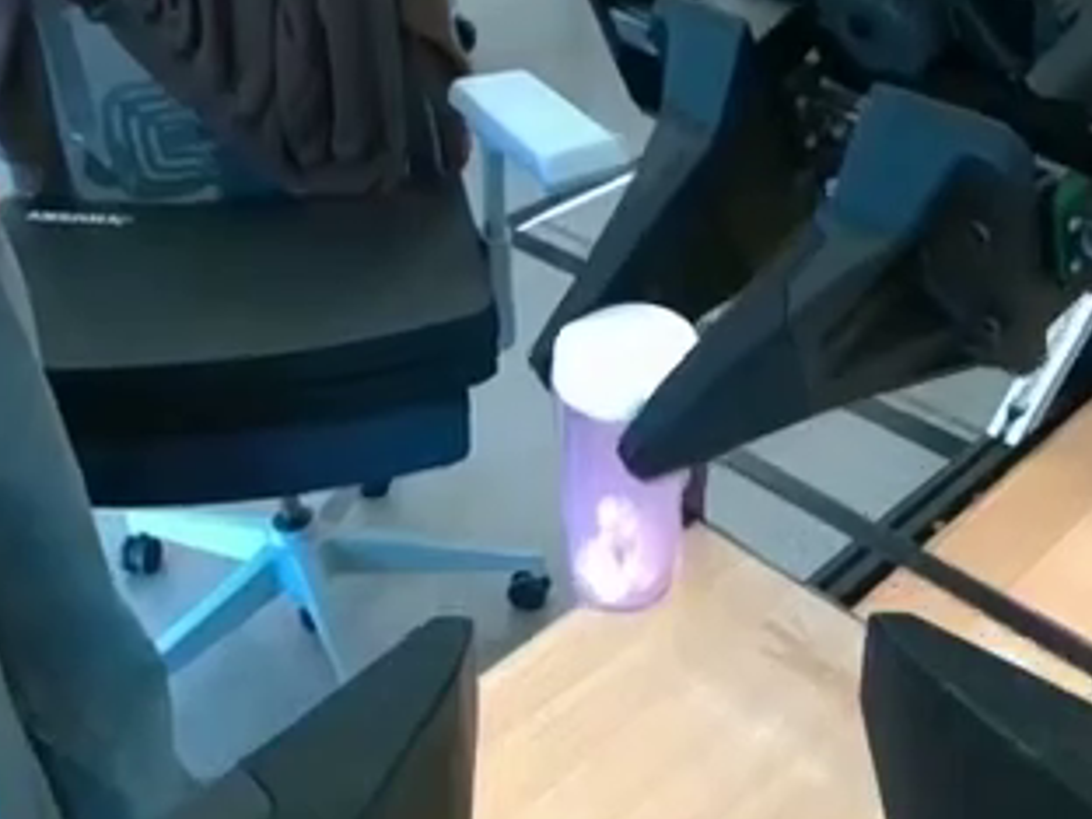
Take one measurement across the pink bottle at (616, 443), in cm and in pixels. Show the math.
Physical size: about 6.2 cm
Opposite edges: (606, 606), (626, 306)
Apparent size = sqrt((626 - 606)^2 + (606 - 306)^2) = 301 px
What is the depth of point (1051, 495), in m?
0.628
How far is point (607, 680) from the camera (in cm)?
33.4
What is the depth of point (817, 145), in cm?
24.0
